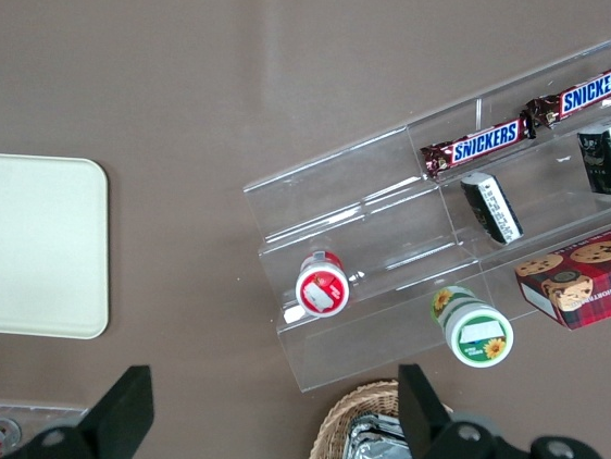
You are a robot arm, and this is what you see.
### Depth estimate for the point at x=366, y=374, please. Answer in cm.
Approximately 59.5 cm.

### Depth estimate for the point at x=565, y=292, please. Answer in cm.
Approximately 35.4 cm.

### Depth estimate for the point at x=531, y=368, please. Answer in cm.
Approximately 57.8 cm.

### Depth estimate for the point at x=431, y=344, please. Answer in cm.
Approximately 49.2 cm.

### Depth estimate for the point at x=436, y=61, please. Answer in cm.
Approximately 52.7 cm.

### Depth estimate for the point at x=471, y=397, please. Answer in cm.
Approximately 59.5 cm.

